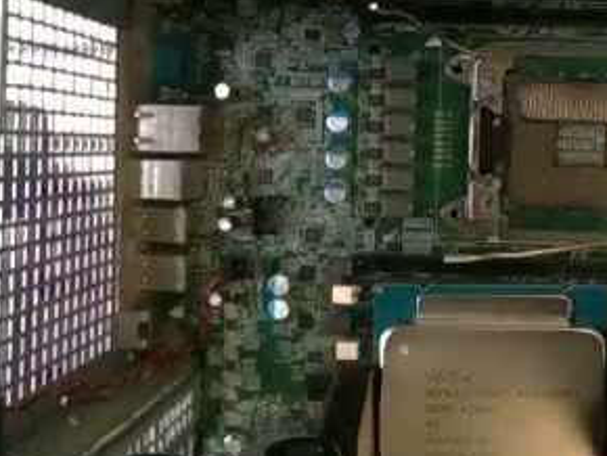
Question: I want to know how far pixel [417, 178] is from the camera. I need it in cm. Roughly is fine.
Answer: Approximately 31 cm

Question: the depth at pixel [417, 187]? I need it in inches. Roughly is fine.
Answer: Approximately 12 in

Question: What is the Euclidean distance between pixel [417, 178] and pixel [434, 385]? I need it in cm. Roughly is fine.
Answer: Approximately 18 cm

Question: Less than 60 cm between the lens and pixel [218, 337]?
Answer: Yes

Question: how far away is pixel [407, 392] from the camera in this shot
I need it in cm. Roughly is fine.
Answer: Approximately 14 cm

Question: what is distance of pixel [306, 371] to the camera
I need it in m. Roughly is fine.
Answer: Approximately 0.33 m

